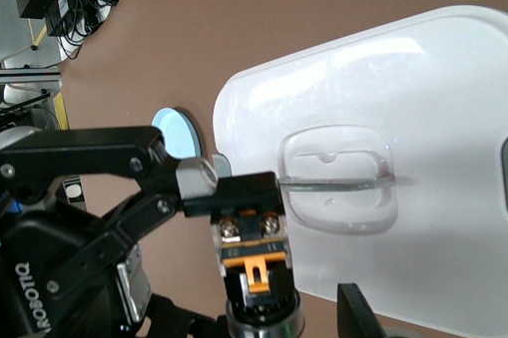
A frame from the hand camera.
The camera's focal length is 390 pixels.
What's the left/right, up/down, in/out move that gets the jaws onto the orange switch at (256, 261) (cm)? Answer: Estimate: 1.4 cm to the right, 1.7 cm up and 1.0 cm back.
